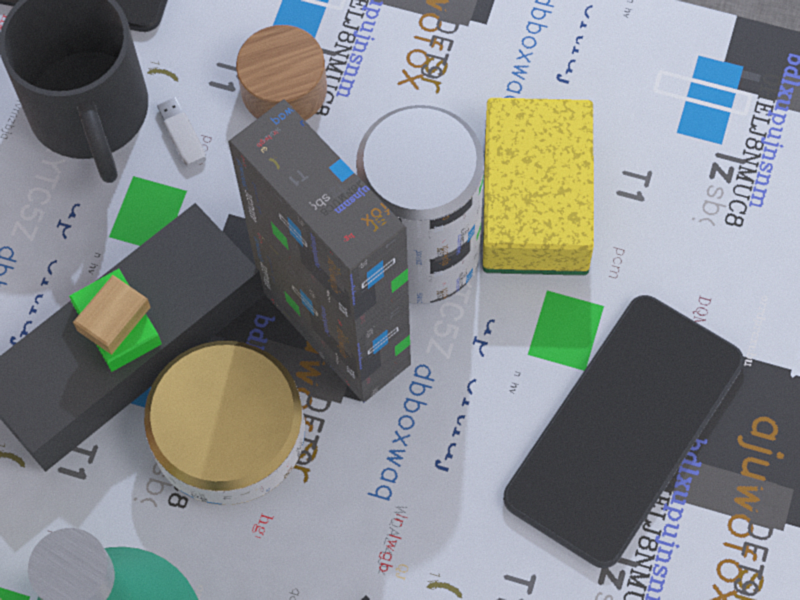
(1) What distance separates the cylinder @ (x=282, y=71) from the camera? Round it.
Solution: About 1.10 m
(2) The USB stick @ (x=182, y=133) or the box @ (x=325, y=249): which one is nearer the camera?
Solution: The box
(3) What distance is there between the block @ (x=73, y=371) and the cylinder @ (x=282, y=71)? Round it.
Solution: About 0.21 m
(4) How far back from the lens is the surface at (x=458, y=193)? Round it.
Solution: About 0.96 m
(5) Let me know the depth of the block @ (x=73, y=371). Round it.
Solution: About 1.02 m
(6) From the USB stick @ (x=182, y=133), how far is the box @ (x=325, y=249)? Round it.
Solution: About 0.25 m
